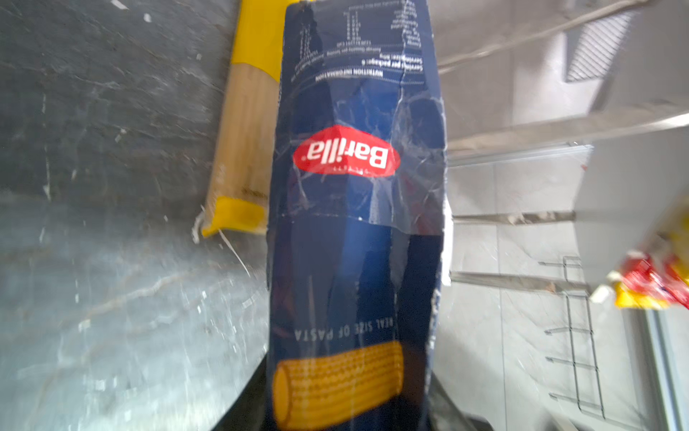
Operator: Need depth of pixel (135,174) from the camera.
Robot: 152 mm
Operator: How far away does pixel (183,213) sit from the point where this was shot?
Robot: 173 mm
Operator: What distance is pixel (497,307) from the camera at?
Robot: 723 mm
Operator: How much depth separates pixel (162,258) from pixel (566,364)?
Robot: 453 mm
